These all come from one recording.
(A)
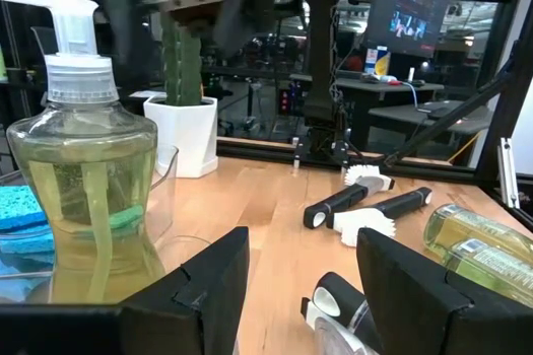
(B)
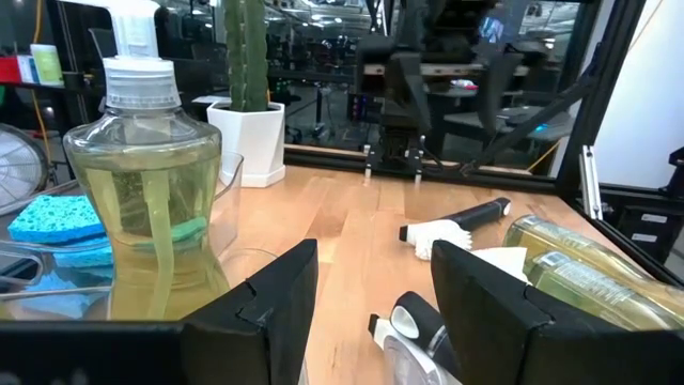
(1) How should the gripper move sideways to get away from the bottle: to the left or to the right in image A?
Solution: Right.
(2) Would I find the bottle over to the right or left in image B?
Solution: Left.
